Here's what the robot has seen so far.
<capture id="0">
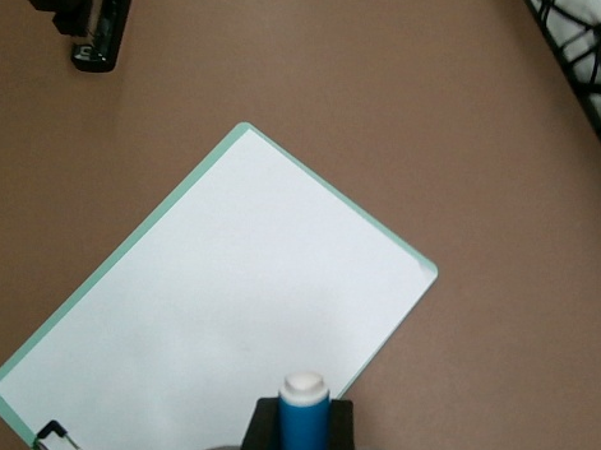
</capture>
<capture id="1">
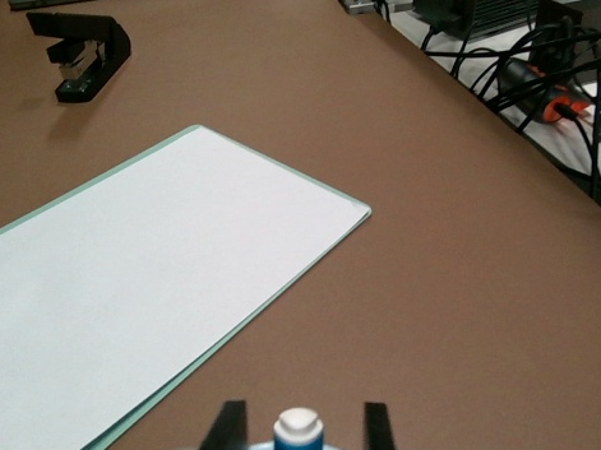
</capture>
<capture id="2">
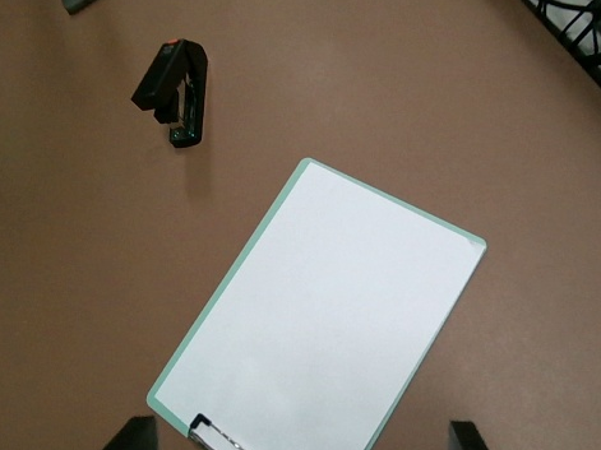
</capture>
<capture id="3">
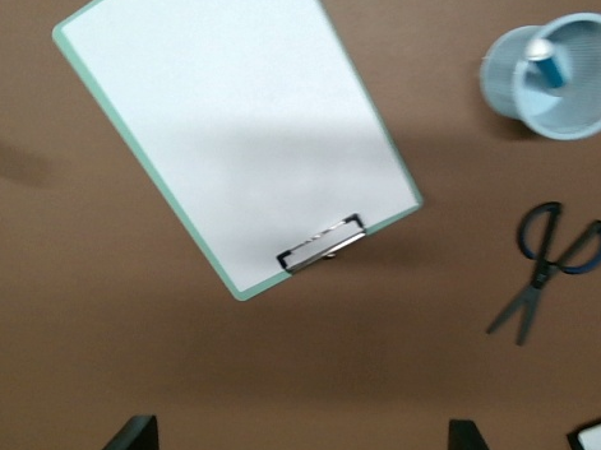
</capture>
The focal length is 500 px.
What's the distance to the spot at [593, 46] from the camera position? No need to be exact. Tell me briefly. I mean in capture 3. The depth is 0.38 m.
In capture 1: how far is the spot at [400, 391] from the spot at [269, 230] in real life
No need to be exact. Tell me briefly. approx 0.16 m
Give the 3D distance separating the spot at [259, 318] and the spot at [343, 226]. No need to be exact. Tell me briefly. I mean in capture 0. I'd say 0.10 m.
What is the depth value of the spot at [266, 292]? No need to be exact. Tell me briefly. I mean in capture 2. Maybe 0.51 m.
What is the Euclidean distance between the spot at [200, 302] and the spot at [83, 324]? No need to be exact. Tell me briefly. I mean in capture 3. 0.14 m or so.
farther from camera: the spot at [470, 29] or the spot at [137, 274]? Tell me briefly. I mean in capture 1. The farther one is the spot at [470, 29].
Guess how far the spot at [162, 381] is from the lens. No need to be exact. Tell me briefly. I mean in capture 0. It's roughly 0.39 m from the lens.
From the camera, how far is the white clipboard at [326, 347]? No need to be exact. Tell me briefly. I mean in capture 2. The camera is 0.46 m from the white clipboard at [326, 347].
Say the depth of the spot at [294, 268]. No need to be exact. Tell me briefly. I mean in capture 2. Approximately 0.51 m.
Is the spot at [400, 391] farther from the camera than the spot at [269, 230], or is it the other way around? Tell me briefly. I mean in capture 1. Looks like the spot at [269, 230].
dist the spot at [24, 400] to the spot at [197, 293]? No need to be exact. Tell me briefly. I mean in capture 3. The distance is about 0.26 m.
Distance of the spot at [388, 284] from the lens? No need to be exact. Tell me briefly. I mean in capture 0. Somewhere near 0.39 m.
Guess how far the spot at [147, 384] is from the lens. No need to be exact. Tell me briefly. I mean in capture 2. Approximately 0.51 m.
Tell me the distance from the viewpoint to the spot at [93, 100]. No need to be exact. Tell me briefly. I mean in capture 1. Roughly 0.57 m.
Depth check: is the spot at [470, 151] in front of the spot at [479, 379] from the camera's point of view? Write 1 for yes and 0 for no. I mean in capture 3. 1
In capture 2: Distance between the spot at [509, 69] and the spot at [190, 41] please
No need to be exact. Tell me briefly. I'd say 0.41 m.
